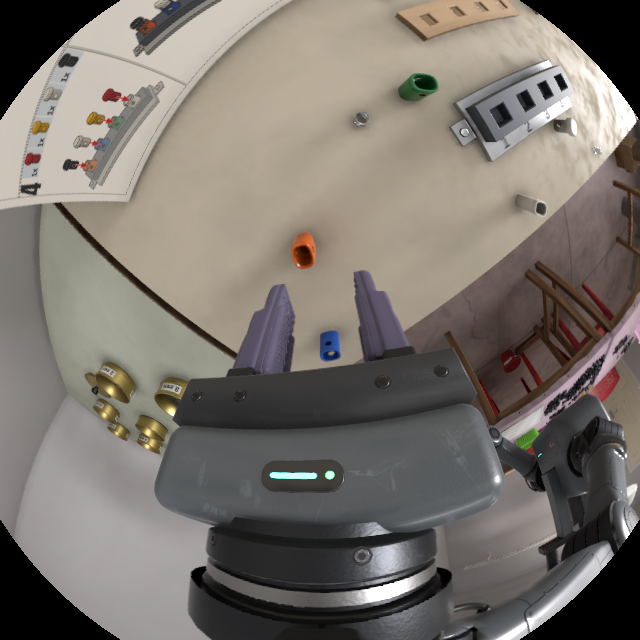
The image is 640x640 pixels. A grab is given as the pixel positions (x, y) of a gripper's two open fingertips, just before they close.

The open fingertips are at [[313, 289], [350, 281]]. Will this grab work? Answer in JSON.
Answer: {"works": false, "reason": "misses"}

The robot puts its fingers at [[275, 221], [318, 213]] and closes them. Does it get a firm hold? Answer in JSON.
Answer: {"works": false, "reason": "misses"}

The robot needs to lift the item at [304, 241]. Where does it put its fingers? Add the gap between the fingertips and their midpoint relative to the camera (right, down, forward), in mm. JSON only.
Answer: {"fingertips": [[284, 250], [325, 241]], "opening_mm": 41, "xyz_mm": [-15, -71, 210]}

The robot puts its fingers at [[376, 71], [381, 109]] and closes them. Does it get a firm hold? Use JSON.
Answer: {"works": false, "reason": "misses"}

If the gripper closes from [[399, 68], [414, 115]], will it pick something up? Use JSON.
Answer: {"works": true}

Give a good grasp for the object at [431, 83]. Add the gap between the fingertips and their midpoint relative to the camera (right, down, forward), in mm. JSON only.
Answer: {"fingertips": [[409, 73], [416, 110]], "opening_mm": 41, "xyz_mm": [81, -199, 113]}

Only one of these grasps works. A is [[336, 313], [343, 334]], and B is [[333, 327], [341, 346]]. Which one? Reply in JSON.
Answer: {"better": "B", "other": "finger_hits_object"}

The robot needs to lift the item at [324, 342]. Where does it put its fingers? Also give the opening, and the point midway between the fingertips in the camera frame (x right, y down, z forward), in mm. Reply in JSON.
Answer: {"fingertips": [[309, 337], [349, 332]], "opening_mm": 50, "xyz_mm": [11, 19, 278]}

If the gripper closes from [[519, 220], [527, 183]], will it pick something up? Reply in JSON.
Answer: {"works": true}

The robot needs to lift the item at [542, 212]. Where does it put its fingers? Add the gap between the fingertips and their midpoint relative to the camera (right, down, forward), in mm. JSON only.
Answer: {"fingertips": [[522, 218], [526, 186]], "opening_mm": 40, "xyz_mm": [237, -135, 160]}

